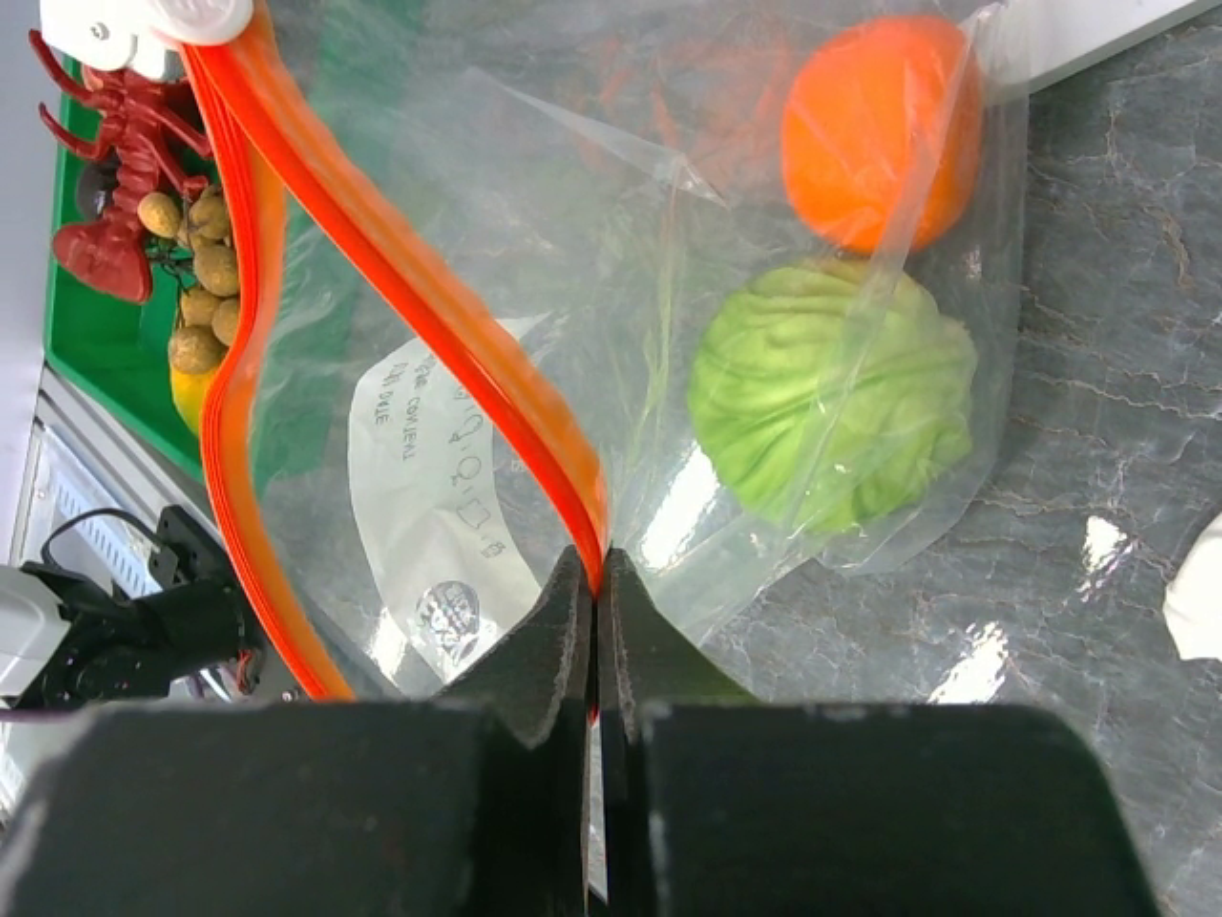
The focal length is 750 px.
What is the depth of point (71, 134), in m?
0.465
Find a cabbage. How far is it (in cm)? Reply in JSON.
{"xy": [821, 386], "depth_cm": 23.6}
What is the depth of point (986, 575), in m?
0.299
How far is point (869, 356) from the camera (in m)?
0.233
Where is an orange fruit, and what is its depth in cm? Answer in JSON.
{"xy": [871, 119], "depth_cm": 22.4}
